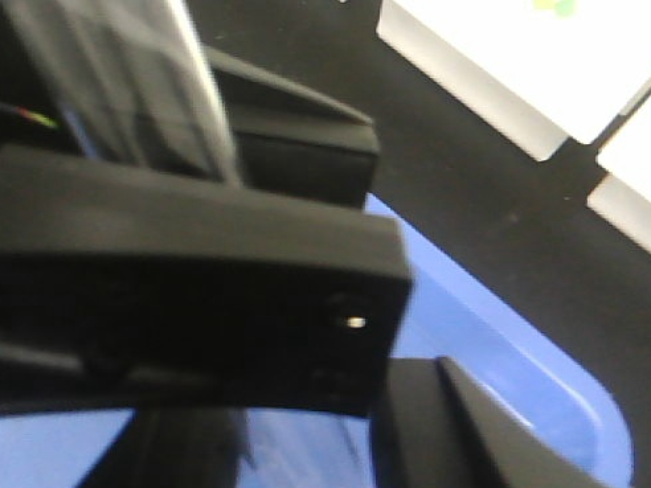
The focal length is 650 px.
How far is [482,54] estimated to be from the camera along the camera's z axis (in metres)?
0.354

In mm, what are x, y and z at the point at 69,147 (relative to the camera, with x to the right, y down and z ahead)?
(-41, -16, 104)

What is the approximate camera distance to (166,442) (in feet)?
0.278

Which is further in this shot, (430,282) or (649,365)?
(649,365)

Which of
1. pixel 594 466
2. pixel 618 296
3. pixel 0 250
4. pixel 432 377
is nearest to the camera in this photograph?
pixel 0 250

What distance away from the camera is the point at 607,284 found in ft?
1.226

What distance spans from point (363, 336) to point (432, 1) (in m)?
0.327

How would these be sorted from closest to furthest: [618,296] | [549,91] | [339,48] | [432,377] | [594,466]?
[432,377]
[594,466]
[549,91]
[618,296]
[339,48]

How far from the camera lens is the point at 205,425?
0.090 m

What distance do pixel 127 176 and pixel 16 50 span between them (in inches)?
1.61

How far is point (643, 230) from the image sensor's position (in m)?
0.325

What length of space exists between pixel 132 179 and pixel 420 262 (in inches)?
9.86

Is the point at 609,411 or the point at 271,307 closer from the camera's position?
the point at 271,307

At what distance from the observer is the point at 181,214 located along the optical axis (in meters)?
0.070

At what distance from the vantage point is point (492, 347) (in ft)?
1.013

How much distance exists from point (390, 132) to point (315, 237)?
1.089ft

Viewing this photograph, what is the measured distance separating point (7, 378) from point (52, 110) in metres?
0.048

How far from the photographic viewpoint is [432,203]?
377mm

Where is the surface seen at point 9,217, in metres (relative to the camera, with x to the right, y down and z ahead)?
(-0.031, -0.003, 0.064)

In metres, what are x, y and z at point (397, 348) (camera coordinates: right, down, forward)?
(0.035, 0.052, 0.322)

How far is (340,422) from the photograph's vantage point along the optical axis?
0.375ft

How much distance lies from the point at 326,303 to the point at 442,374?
0.044m

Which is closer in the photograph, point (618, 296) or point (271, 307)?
point (271, 307)
